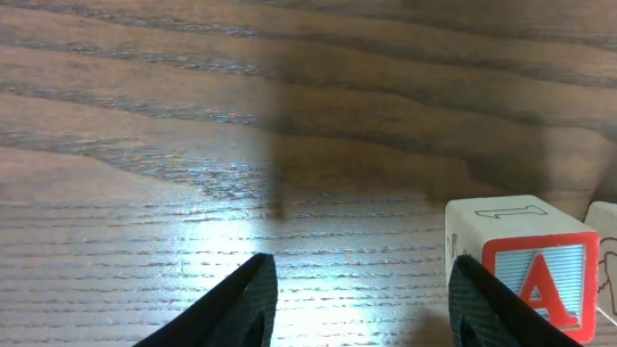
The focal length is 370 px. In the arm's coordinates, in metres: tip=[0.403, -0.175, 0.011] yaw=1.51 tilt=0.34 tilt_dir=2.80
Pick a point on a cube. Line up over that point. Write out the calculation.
Cube: pixel (540, 278)
Going straight down, the gripper lands at: (351, 243)
Gap right in the picture: about 0.043 m
Gap up in the picture: about 0.003 m
Picture right, in the arm's axes = (cos(yaw), sin(yaw)) = (cos(1.51), sin(1.51)) = (0.061, 0.998)
Picture up, in the arm's axes = (-sin(yaw), cos(yaw)) = (-0.998, 0.061)
Move = gap right * picture right + gap up * picture up = 0.043 * (0.061, 0.998) + 0.003 * (-0.998, 0.061) = (0.000, 0.043) m
Target = tip + move = (0.403, -0.175) + (0.000, 0.043) = (0.403, -0.132) m
Length of the move = sqrt(0.000^2 + 0.043^2) = 0.043 m
Lined up before moving (within 0.02 m)? 0.043 >= 0.02, so no
